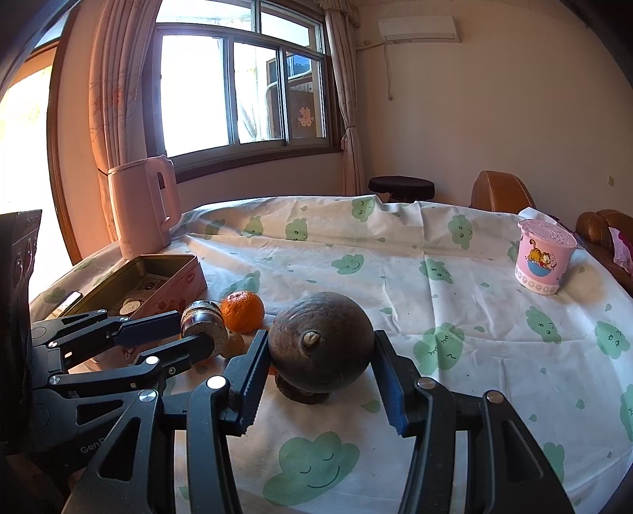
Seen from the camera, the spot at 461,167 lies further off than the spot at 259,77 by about 1.7 feet.
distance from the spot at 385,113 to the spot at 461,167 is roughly 3.1 feet
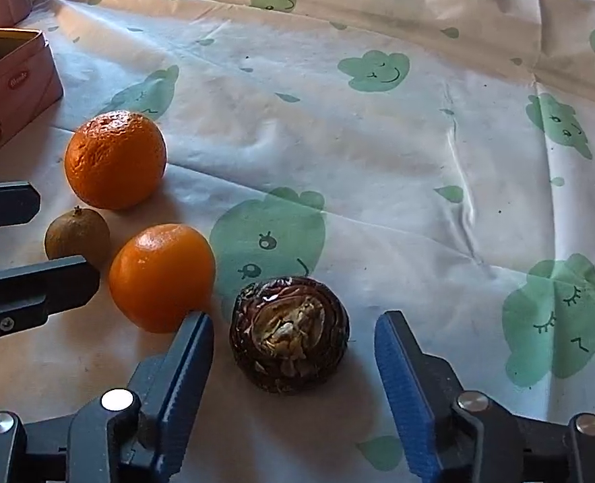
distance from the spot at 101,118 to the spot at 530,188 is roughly 0.7 feet
